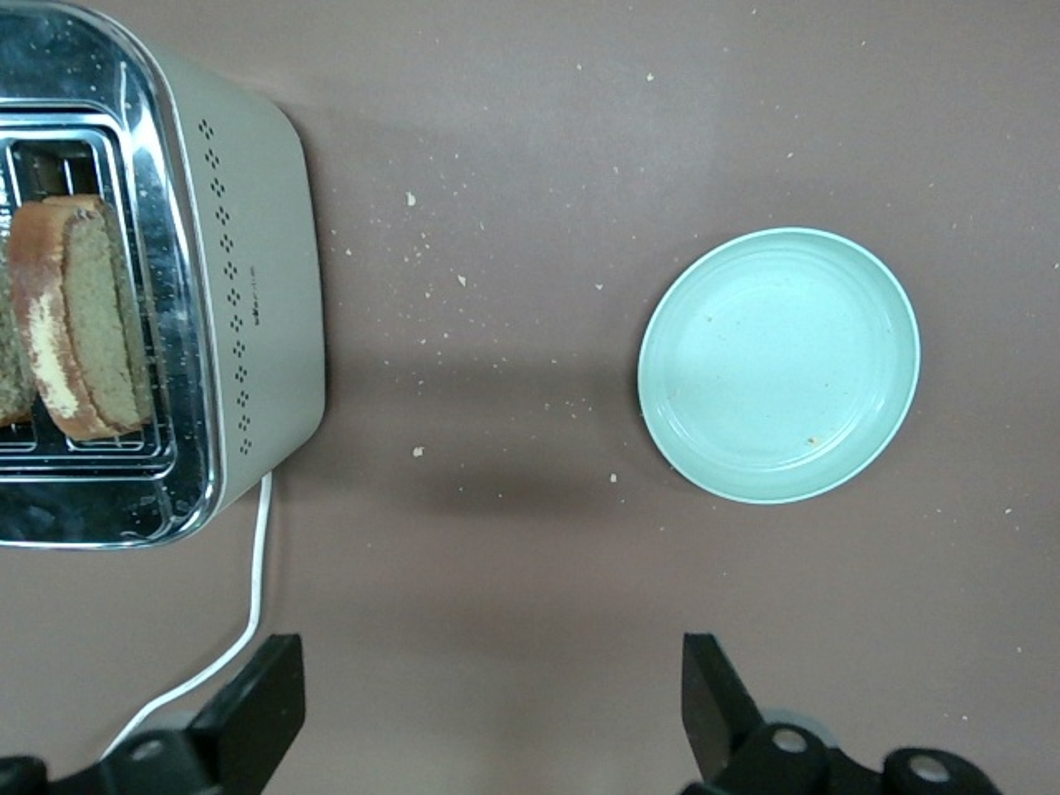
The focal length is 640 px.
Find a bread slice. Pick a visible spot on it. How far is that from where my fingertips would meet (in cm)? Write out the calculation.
Where the fingertips would meet: at (495, 647), depth ≈ 16.4 cm
Bread slice: at (75, 305), depth ≈ 25.0 cm
Forward = object depth − fingertip depth = 25.0 − 16.4 = 8.6 cm
Right of the fingertips ≈ -17.0 cm
Down from the fingertips ≈ -10.1 cm
Total distance = √(forward² + right² + down²) = √(8.6² + (-17.0)² + (-10.1)²) = 21.6 cm
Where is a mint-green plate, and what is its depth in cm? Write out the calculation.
Pixel: (779, 371)
Edge pixels: (640, 366), (918, 366)
Apparent span = 918 − 640 = 278 px
Physical span ≈ 19.9 cm
Distance from the camera = focal length × physical span / apparent span = 640 × 19.9 / 278 = 45.8 cm
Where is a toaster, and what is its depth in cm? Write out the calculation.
Pixel: (196, 164)
Edge pixels: (162, 48), (162, 542)
Apparent span = 542 − 48 = 494 px
Physical span ≈ 23.0 cm
Distance from the camera = focal length × physical span / apparent span = 640 × 23.0 / 494 = 29.8 cm
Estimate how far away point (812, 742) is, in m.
0.102
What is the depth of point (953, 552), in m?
0.510
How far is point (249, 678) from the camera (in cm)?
12.7
